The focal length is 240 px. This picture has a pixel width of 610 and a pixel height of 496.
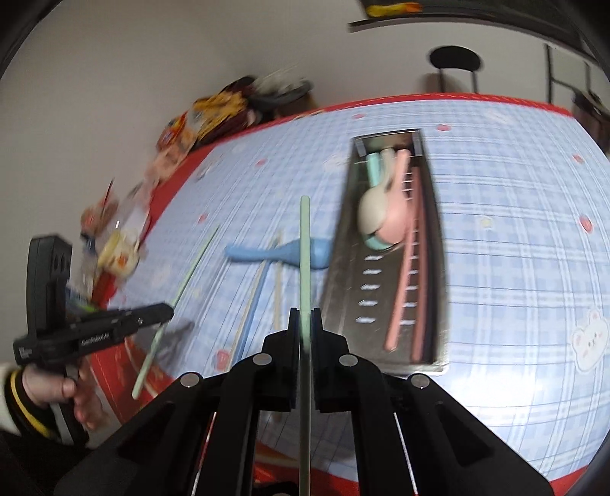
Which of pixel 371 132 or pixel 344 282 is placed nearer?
pixel 344 282

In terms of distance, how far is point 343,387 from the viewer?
6.9 centimetres

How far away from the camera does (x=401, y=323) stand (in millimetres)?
178

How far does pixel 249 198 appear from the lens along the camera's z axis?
389 millimetres

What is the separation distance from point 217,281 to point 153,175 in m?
0.735

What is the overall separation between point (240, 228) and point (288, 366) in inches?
11.70

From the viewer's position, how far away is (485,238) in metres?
0.180

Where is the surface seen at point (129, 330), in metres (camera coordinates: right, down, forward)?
(-0.150, 0.066, 0.153)

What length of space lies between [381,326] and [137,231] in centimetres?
59.5

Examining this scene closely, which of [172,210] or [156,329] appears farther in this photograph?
[172,210]

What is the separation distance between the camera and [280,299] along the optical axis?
24.6cm

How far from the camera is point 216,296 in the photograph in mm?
290

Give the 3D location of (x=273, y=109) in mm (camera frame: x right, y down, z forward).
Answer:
(-145, -700, 980)

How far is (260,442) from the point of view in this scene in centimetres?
16.2

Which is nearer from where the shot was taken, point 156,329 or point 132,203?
point 156,329

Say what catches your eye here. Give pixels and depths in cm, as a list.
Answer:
- blue chopstick [248,324]: 24.3 cm
- steel utensil tray [345,243]: 22.0 cm

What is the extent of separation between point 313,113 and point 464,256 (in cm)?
50.2

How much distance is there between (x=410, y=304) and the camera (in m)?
0.184
